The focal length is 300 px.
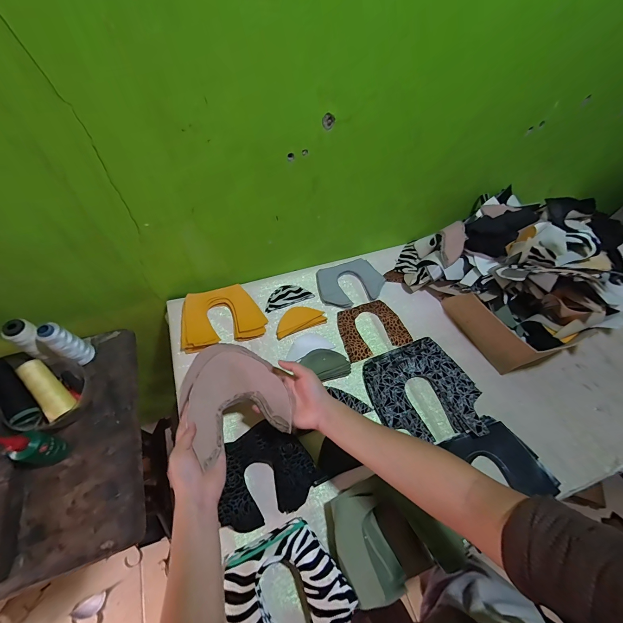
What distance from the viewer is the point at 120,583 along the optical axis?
0.936 meters

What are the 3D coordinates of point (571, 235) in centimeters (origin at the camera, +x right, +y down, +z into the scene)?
(49.0, -14.3, 56.0)

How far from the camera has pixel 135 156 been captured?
410 millimetres

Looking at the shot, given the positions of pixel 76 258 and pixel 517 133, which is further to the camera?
pixel 517 133

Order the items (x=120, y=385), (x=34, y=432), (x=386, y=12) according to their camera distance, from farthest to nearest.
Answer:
1. (x=120, y=385)
2. (x=34, y=432)
3. (x=386, y=12)

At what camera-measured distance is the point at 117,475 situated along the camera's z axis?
50.0cm

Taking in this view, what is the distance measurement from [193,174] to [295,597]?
642 mm

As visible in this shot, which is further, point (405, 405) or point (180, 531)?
point (405, 405)

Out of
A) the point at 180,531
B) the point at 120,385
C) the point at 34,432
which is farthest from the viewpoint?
the point at 120,385

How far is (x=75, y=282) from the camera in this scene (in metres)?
0.560

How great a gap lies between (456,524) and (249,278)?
1.866 feet

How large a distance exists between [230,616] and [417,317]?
59.0 cm

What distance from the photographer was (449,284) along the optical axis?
2.233 ft

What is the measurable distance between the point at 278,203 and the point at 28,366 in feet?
1.669

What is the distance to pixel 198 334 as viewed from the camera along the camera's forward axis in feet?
1.988

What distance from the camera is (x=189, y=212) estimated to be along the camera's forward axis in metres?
0.506

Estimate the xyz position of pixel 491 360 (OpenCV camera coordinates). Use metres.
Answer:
(0.375, 0.103, 0.620)

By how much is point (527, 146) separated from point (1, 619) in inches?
74.83

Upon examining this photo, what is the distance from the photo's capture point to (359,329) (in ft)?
2.145

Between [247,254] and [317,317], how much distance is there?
20.2 cm

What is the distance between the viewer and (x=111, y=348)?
605 mm

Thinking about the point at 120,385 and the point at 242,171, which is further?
the point at 120,385

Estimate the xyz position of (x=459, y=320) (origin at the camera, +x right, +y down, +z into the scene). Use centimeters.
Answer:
(32.4, 1.9, 65.3)
